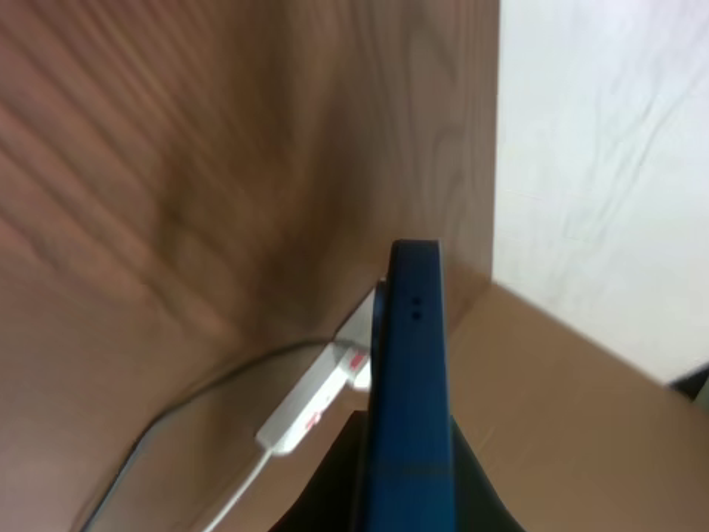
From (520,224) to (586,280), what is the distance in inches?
5.02

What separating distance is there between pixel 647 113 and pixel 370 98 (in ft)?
0.768

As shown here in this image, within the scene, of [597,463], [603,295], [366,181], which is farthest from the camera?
[597,463]

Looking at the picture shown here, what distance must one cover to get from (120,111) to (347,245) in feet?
0.766

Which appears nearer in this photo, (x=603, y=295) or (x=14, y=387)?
(x=14, y=387)

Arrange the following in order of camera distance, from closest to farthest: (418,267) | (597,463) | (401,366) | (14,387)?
(401,366) → (418,267) → (14,387) → (597,463)

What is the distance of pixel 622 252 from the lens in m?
0.554

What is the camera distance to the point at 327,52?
0.276m

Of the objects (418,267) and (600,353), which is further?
(600,353)

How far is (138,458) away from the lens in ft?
1.179

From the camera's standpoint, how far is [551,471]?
2.476 ft

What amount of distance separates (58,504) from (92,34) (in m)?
0.284

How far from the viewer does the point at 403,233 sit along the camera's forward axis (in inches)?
19.41

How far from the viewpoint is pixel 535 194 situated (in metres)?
0.587

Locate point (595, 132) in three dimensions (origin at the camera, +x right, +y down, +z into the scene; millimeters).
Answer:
(228, -126, 431)

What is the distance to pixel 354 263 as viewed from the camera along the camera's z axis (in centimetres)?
44.7

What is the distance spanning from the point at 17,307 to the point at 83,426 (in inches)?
4.16

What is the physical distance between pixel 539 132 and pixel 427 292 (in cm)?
45.6

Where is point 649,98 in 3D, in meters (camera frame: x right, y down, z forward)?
(0.236, -0.134, 0.360)

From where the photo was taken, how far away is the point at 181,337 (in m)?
0.320

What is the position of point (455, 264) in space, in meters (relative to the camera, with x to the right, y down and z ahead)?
(0.149, -0.002, 0.696)

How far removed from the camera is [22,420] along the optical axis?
0.262 metres

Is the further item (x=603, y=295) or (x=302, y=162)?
(x=603, y=295)
